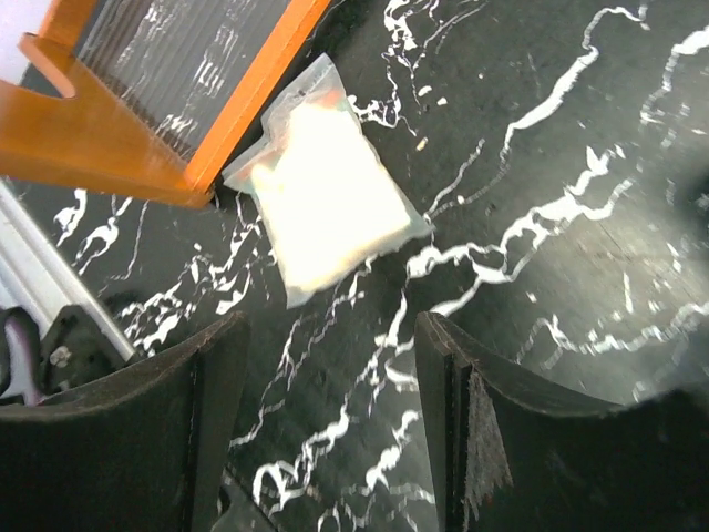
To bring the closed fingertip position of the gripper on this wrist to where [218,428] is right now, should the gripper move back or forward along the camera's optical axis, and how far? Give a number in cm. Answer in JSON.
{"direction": "back", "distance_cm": 3.7}

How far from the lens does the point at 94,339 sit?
0.317 metres

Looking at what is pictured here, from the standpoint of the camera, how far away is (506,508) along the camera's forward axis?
72 millimetres

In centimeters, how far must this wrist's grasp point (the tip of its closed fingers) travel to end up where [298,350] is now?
12.1

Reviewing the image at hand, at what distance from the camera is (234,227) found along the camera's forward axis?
280 millimetres

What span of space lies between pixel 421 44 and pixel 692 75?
0.126m

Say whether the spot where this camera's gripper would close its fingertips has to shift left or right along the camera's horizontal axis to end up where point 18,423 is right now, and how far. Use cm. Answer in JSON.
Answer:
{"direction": "left", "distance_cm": 2.6}

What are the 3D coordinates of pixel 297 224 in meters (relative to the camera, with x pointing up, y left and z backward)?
(0.025, 0.032, -0.238)

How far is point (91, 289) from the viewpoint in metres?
0.330

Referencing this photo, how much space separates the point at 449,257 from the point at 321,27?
155mm

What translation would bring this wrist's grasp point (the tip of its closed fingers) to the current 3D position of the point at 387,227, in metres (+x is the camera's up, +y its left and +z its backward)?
(0.038, -0.024, -0.072)

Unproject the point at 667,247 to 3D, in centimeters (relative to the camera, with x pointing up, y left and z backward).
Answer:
(1.0, -14.0, -19.3)

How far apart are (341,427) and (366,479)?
32 millimetres

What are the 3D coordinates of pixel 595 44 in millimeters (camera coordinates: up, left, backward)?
(106, -113, -203)

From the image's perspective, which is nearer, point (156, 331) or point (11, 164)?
point (11, 164)

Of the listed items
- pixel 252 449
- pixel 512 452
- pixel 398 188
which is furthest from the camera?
pixel 252 449

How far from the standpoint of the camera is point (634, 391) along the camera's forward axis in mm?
198

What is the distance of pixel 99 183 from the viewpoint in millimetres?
202

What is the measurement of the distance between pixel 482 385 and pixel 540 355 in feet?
0.488

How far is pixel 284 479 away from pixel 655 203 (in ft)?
0.823

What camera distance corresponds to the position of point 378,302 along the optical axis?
0.244 meters

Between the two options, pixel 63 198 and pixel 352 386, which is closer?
pixel 352 386

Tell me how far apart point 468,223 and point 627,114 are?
0.086 m

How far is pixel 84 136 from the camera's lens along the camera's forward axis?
0.219 metres

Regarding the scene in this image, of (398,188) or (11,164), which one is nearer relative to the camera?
(11,164)

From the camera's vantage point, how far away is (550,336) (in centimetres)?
21.1

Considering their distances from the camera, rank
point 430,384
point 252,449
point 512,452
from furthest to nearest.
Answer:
1. point 252,449
2. point 430,384
3. point 512,452
